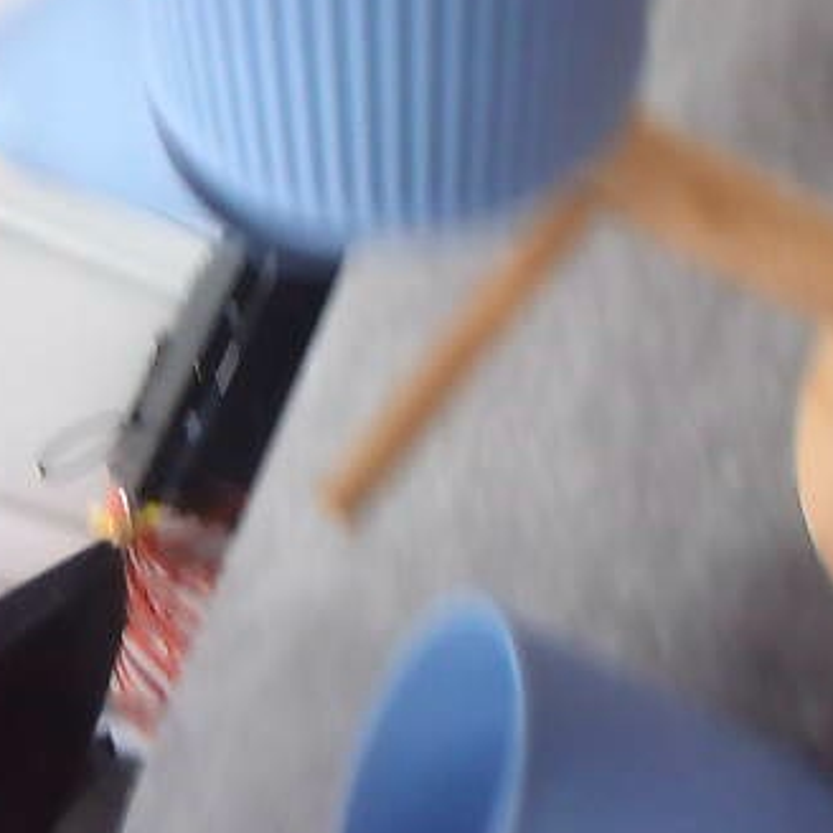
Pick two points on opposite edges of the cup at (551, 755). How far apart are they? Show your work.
Physical size ≈ 11.0 cm
Endpoints: (359, 755), (798, 755)
Apparent size = 798 - 359 = 439 px
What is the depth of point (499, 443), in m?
0.563
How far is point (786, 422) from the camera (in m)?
0.375
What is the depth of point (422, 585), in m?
0.569
